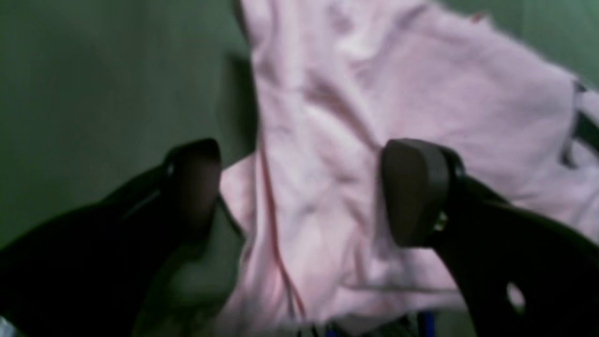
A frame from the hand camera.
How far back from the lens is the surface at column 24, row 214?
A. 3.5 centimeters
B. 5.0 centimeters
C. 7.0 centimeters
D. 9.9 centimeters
D
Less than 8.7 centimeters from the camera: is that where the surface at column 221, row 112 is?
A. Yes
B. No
B
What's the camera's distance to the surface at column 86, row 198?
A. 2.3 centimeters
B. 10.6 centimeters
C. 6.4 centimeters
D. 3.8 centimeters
B
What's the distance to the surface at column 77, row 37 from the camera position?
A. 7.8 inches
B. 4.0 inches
B
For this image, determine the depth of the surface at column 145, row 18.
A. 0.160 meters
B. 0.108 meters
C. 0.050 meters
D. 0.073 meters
B
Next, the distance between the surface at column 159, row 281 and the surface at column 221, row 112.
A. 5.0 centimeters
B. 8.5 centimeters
B
